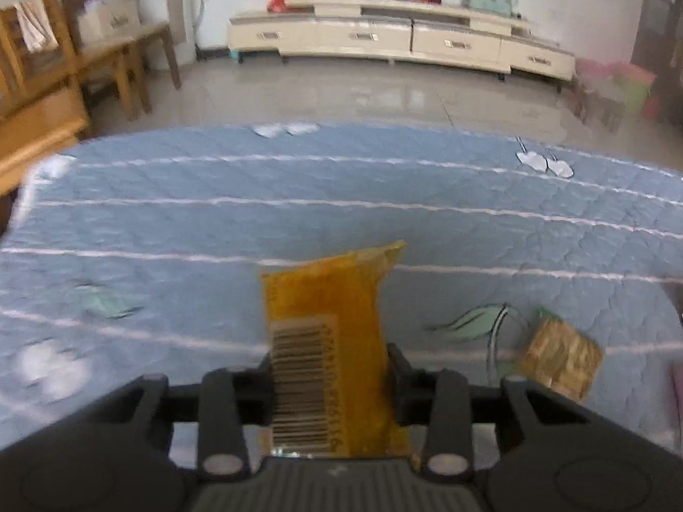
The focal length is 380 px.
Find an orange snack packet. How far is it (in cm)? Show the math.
Pixel: (329, 304)
Endpoints: (269, 351), (386, 349)
Size in the image = √((386 − 269)² + (351 − 349)²) = 117 px
Real size ≈ 3.8 cm
Depth = focal length × real size ÷ size in the image = 380 × 3.8 ÷ 117 = 12.3 cm
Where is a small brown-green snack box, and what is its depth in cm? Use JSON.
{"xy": [562, 358], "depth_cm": 17.3}
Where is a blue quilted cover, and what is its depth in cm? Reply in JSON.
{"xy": [237, 222], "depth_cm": 27.0}
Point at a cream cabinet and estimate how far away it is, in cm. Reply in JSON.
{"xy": [390, 38], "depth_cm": 201.8}
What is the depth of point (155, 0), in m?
1.82
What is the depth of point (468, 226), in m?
0.27
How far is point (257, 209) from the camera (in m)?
0.28
